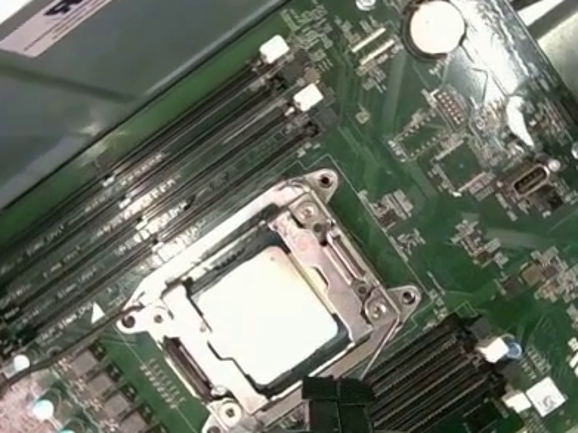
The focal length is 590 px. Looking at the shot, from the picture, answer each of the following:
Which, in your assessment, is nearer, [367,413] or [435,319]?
[367,413]

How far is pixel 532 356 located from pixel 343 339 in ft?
0.255

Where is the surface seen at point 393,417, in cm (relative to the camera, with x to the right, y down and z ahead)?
(4.2, 8.0, 23.7)

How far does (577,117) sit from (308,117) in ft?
0.340

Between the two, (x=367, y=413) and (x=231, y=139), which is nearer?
(x=367, y=413)

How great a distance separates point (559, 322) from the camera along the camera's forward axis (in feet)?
0.769

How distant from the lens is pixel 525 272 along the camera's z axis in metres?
0.230

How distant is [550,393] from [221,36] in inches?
7.59

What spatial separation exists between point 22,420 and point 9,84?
0.546 ft

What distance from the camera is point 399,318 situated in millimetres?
232

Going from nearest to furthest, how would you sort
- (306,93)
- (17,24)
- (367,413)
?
1. (17,24)
2. (367,413)
3. (306,93)

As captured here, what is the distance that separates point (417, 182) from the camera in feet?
0.744

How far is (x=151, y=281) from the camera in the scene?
0.232 metres

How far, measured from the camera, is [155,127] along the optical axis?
0.736ft

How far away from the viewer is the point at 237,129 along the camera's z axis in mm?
223

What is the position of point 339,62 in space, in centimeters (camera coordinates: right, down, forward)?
(1.9, -5.9, 22.1)

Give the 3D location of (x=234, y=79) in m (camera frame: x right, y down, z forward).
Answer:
(-0.021, -0.052, 0.217)

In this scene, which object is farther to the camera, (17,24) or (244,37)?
(244,37)

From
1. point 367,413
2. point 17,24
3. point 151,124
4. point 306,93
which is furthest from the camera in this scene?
point 151,124

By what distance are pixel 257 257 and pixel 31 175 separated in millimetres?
92

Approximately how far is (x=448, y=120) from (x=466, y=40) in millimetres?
31

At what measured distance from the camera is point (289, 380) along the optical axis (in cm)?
23.3

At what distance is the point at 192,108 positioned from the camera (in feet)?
0.721
